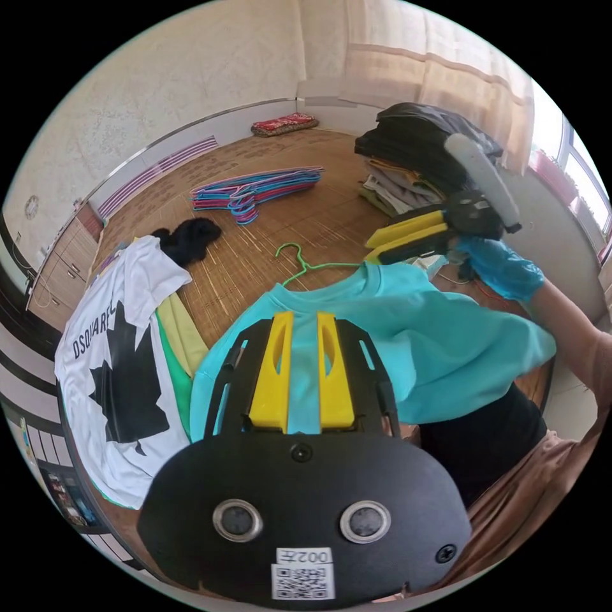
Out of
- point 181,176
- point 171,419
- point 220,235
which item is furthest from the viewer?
point 181,176

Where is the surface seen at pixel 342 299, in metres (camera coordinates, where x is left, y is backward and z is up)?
(-0.066, -0.335, 0.022)

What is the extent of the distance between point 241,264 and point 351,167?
2.531 ft

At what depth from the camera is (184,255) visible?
41.8cm

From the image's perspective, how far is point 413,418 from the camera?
0.762 feet

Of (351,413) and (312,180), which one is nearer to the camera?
(351,413)

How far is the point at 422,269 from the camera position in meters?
0.395

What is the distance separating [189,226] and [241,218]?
6.30 inches

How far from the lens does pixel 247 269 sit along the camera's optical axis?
0.414m

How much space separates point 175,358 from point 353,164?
1.073 meters

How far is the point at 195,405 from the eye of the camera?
21.6 centimetres

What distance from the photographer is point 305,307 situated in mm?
334

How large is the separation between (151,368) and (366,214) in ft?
2.220

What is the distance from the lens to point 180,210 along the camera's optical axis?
637 millimetres

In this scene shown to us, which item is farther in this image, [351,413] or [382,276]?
[382,276]

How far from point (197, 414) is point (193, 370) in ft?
0.298

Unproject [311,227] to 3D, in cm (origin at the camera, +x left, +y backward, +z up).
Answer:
(-1.0, -47.6, 23.4)

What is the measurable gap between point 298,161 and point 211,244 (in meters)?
0.727

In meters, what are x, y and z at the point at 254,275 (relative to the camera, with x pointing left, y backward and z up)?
(0.126, -0.404, 0.084)

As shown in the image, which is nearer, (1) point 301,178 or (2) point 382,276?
(2) point 382,276

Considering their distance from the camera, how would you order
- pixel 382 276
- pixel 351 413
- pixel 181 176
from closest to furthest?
pixel 351 413
pixel 382 276
pixel 181 176

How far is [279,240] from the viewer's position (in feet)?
1.501

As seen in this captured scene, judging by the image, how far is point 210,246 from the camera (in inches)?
18.55
